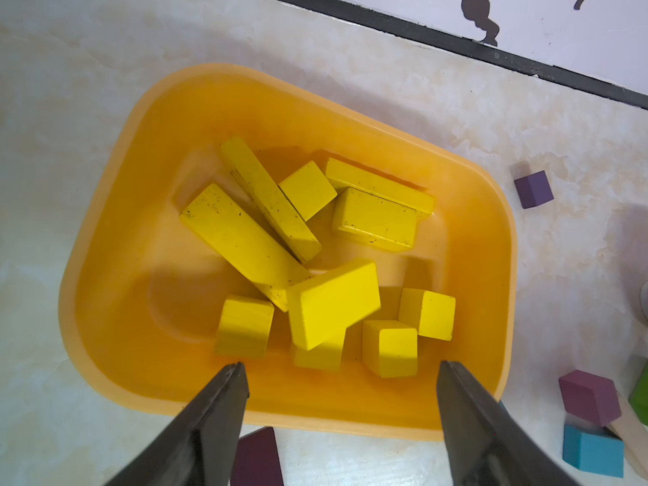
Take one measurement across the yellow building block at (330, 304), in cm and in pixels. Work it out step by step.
Real size ≈ 5.9 cm
Opposite edges: (290, 322), (378, 285)
Size in pixels = √((378 − 290)² + (322 − 285)²) = 95 px
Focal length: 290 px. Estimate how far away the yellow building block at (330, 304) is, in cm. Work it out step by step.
Depth = focal length × real size / size in pixels = 290 × 5.9 / 95 = 18.0 cm
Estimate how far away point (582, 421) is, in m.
0.28
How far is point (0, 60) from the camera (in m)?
0.18
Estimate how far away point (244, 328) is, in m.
0.17
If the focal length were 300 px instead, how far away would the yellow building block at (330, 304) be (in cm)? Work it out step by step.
Depth = focal length × real size / size in pixels = 300 × 5.9 / 95 = 18.6 cm
